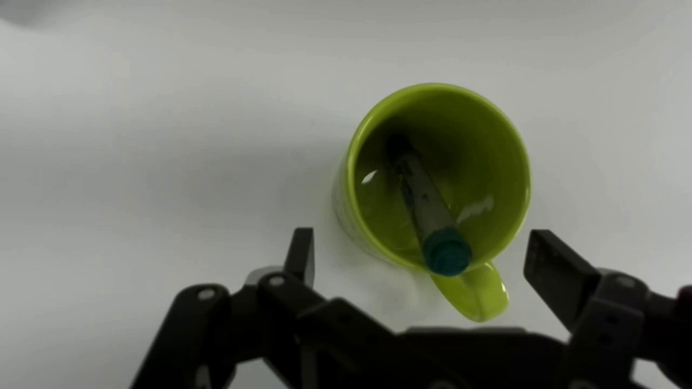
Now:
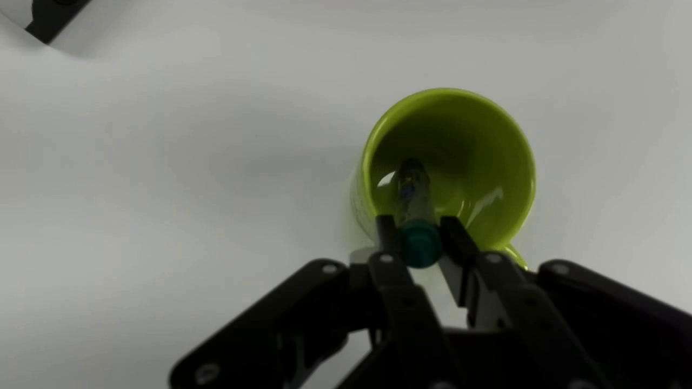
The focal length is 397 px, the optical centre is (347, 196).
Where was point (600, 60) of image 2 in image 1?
[593, 60]
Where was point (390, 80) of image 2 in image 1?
[375, 72]
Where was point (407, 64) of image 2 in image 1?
[394, 56]
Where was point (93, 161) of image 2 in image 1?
[41, 150]
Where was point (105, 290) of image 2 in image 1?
[54, 295]
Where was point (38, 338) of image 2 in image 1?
out of view
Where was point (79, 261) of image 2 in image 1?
[24, 262]
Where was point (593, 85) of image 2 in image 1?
[584, 85]
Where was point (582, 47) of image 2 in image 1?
[575, 46]
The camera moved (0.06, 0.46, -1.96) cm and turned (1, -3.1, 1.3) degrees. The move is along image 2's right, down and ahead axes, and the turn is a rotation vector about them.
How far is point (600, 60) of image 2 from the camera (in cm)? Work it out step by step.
Same point in image 1: (593, 60)
Lens distortion: small
Corrected for the turn = (593, 60) rotated by (-1, 3.1, -1.3) degrees = (619, 57)
Shift in x = 619 - 600 = 19 px
Pixels from centre = 619 - 347 = 272 px
Depth = (focal length * move right - pixels from centre * move ahead) / shift = (397 * 0.06 - 272 * (-1.96)) / 19 = (23.82 - (-533.12)) / 19 = 556.94 / 19 = 29.3 cm
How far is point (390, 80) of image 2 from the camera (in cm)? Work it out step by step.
Same point in image 1: (375, 72)
Lens distortion: small
Corrected for the turn = (375, 72) rotated by (-1, 3.1, -1.3) degrees = (394, 78)
Shift in x = 394 - 390 = 4 px, too small to triangulate
Estimated depth ≈ 29.3 cm
